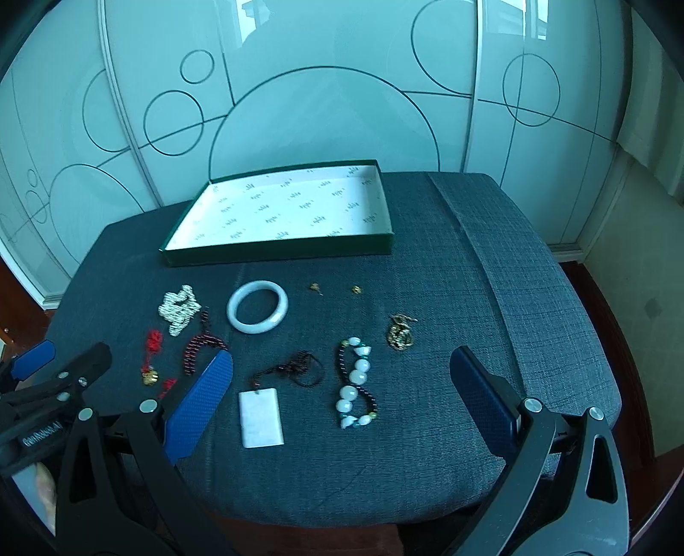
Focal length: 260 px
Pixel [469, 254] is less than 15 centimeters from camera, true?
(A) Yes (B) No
B
